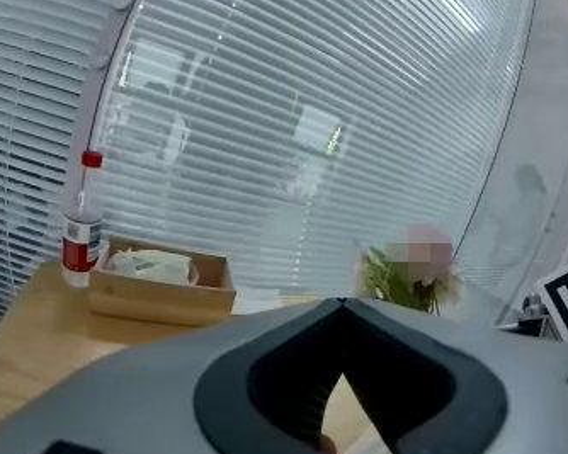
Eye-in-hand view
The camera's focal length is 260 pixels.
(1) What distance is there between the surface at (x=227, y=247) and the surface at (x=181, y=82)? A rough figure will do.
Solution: About 329 millimetres.
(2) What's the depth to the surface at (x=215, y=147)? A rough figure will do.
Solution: About 462 millimetres.
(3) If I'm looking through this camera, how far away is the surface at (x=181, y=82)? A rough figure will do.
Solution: About 398 millimetres.
